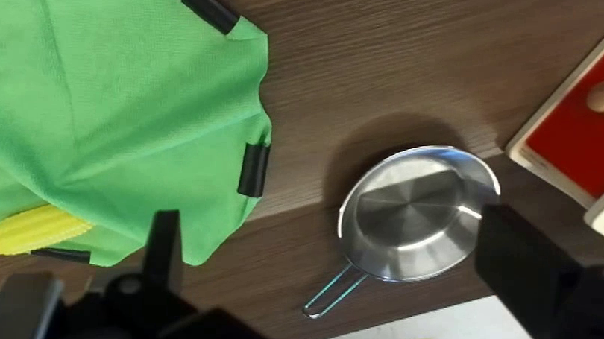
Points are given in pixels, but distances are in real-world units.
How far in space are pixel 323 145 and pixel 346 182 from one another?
0.044 meters

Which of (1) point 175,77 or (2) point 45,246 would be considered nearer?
(1) point 175,77

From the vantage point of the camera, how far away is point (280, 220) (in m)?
0.472

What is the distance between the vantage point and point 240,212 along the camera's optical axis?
0.456 meters

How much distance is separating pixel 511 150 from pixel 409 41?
0.132 m

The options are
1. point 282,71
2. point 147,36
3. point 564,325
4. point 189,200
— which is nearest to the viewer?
point 564,325

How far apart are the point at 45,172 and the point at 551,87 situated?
390 millimetres

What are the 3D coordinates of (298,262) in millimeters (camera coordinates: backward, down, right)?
(-499, 85, -4)

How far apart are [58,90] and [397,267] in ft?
1.060

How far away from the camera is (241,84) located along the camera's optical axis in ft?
1.246

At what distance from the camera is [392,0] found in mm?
387

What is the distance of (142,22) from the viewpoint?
0.354m

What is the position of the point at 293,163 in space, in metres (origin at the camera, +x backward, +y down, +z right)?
(-0.445, -0.005, -0.008)

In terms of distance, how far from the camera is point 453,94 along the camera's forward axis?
436 mm

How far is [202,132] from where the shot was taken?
0.382 meters

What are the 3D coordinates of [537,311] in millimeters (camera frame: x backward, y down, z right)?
(-139, 34, 56)

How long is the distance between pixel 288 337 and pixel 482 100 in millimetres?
286

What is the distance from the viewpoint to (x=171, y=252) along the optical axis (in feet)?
0.419

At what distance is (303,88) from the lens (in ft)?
1.343

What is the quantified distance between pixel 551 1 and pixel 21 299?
41.2cm

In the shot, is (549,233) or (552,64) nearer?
(552,64)

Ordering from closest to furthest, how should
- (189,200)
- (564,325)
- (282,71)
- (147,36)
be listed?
1. (564,325)
2. (147,36)
3. (282,71)
4. (189,200)

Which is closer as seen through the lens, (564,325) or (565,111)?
(564,325)
